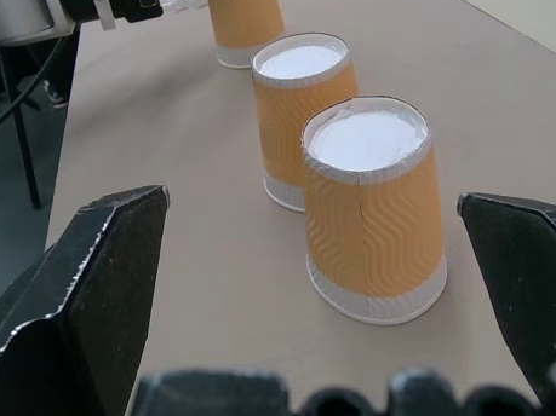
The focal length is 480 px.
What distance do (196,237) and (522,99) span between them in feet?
0.800

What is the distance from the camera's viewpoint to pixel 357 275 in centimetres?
20.9

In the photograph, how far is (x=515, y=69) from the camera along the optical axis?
1.188 feet

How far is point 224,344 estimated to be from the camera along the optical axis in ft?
0.760

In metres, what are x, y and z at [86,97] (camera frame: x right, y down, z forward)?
(-0.180, -0.104, 0.444)

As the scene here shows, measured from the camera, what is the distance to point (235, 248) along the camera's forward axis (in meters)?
0.275

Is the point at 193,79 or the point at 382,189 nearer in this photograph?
the point at 382,189

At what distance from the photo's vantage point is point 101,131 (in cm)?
39.3

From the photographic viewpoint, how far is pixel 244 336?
23.3 cm

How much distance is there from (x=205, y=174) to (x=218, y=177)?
0.011 m

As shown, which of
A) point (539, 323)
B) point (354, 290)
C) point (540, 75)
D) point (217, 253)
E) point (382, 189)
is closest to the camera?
point (539, 323)

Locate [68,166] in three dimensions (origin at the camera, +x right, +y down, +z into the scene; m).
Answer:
(-0.160, -0.032, 0.364)

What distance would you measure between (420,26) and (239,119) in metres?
0.207

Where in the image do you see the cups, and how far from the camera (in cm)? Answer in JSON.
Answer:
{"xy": [370, 213], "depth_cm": 18.7}

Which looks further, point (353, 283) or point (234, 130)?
point (234, 130)

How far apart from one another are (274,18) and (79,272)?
1.331ft

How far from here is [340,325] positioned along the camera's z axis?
229mm

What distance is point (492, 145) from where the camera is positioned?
301 millimetres
